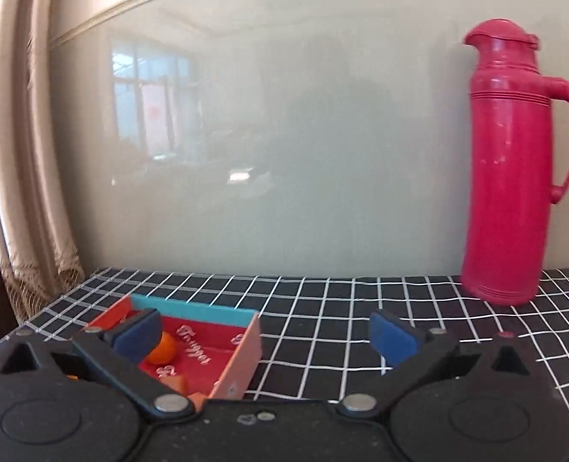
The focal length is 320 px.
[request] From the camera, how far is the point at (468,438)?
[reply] approximately 4.1 centimeters
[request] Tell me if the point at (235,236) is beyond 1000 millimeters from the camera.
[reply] nope
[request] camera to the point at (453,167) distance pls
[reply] approximately 44.2 centimeters
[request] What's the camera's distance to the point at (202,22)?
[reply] approximately 45.6 centimeters
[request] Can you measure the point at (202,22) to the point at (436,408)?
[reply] approximately 59.4 centimeters
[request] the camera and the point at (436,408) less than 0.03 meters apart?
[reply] nope
